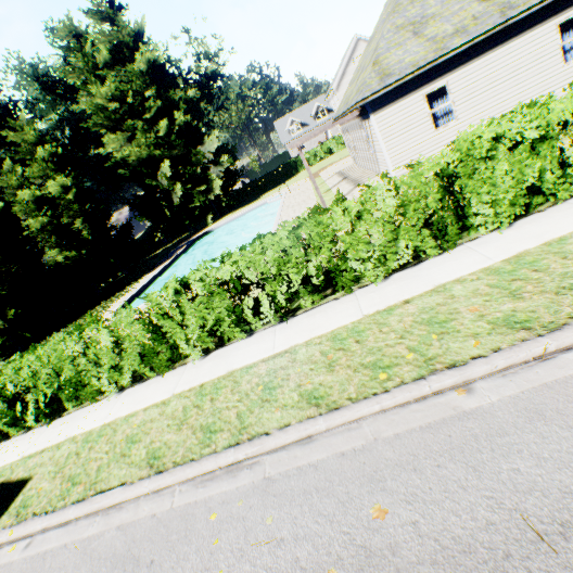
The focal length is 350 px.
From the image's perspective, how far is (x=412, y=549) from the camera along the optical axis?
2.77 meters

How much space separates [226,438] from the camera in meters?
4.85

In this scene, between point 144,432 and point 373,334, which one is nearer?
point 373,334

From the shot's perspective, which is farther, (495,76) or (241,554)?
(495,76)

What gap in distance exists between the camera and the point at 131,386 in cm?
814

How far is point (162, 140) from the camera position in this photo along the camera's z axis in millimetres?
36428

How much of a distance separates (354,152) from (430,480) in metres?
22.3

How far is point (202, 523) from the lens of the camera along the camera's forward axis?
393 cm

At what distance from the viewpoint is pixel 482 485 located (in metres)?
2.95

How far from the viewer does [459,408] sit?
3.70 m

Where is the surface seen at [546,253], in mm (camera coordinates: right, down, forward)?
(3820, -489, 5165)

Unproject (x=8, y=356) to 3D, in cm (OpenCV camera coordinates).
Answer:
(-1903, 477, 2345)

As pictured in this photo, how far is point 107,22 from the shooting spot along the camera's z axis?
111 ft

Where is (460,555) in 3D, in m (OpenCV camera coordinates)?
(1.29, 1.99, 2.60)

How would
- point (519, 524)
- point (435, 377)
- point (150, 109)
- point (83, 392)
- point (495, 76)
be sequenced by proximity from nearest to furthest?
point (519, 524), point (435, 377), point (83, 392), point (495, 76), point (150, 109)

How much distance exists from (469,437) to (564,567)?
1135mm

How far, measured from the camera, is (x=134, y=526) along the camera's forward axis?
4376 mm

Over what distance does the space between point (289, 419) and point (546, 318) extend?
3325mm

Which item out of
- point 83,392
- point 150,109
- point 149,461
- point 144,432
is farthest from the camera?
point 150,109

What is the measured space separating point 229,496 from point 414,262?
5.21 m

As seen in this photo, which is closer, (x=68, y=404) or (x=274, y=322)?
(x=274, y=322)

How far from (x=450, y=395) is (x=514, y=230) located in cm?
386

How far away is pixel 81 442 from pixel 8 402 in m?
4.47
